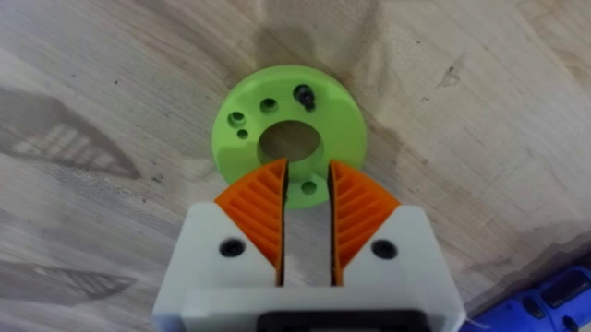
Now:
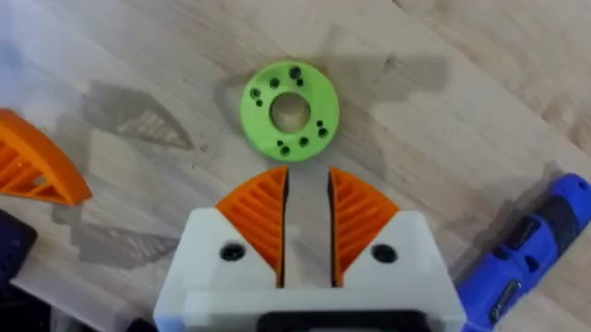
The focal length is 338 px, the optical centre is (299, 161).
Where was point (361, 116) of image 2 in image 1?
[394, 145]
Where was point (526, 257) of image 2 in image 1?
[563, 316]
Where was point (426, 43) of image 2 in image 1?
[516, 45]
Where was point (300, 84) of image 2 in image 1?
[310, 109]
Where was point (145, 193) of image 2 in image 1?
[76, 229]
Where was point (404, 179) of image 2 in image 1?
[434, 221]
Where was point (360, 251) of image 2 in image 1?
on the gripper
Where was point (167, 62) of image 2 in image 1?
[80, 49]
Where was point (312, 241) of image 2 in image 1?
[307, 281]
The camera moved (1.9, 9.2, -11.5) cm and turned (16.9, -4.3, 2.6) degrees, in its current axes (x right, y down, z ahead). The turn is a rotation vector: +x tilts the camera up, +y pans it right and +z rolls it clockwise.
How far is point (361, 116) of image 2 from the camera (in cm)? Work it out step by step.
Match in image 1: (394, 145)
Lens distortion: small
Corrected for the turn = (394, 145) rotated by (-16.9, 4.3, -2.6) degrees = (427, 242)
Shift in y = 242 - 116 = 126 px
Pixels from centre = 242 - 161 = 81 px
Depth = (focal length * move down - pixels from centre * move ahead) / shift = (338 * 9.2 - 81 * (-11.5)) / 126 = (3109.6 - (-931.5)) / 126 = 4041.1 / 126 = 32.1 cm
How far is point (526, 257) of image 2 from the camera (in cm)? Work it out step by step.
Match in image 1: (563, 316)
Lens distortion: small
Corrected for the turn = (563, 316) rotated by (-16.9, 4.3, -2.6) degrees = (684, 462)
Shift in y = 462 - 257 = 205 px
Pixels from centre = 462 - 161 = 301 px
Depth = (focal length * move down - pixels from centre * move ahead) / shift = (338 * 9.2 - 301 * (-11.5)) / 205 = (3109.6 - (-3461.5)) / 205 = 6571.1 / 205 = 32.1 cm
